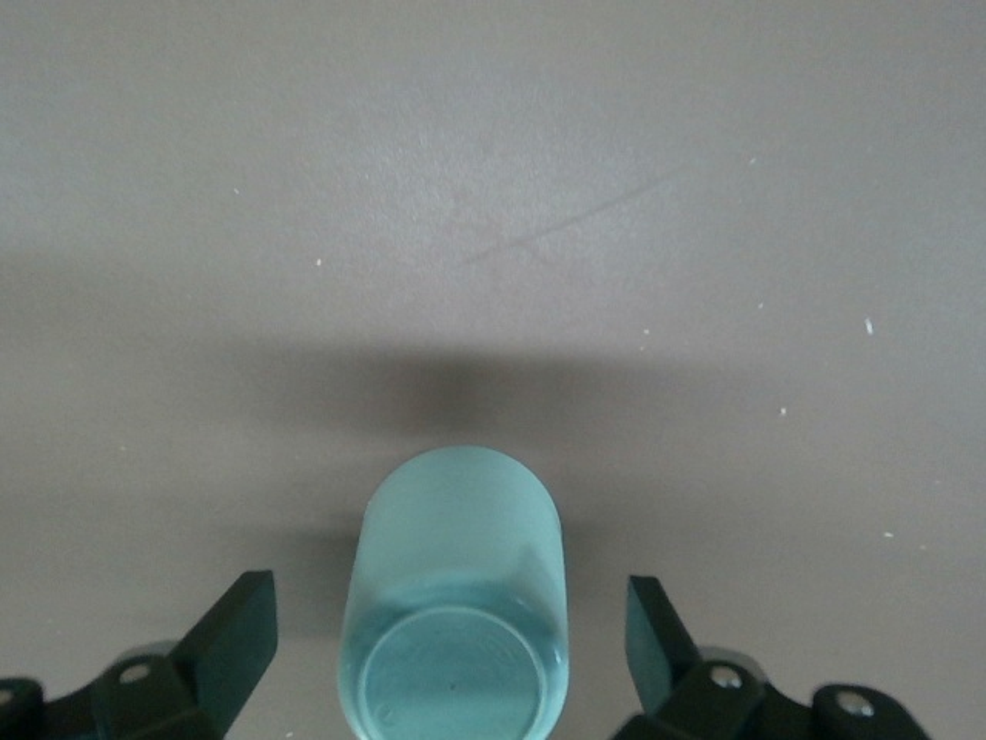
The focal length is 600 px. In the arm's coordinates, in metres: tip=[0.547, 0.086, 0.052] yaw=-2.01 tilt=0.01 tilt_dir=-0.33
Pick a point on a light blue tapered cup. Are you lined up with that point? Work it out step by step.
Light blue tapered cup: pixel (456, 623)
Where the gripper would land: (457, 589)
Offset right in the image ≈ 0.001 m
Offset up in the image ≈ 0.005 m, after correcting for the viewing angle (in raw pixels, the point is below the landing spot)
Image right, in the arm's axes = (cos(yaw), sin(yaw)) = (cos(-2.01), sin(-2.01)) = (-0.425, -0.905)
Image up, in the arm's axes = (-sin(yaw), cos(yaw)) = (0.905, -0.425)
Move = offset right × image right + offset up × image up = 0.001 × (-0.425, -0.905) + 0.005 × (0.905, -0.425) = (0.004, -0.003) m
Target = tip + move = (0.547, 0.086) + (0.004, -0.003) = (0.551, 0.083) m
Distance to move = √(0.004² + (-0.003)²) = 0.005 m
Lined up (within 0.02 m)? 0.005 < 0.02, so yes
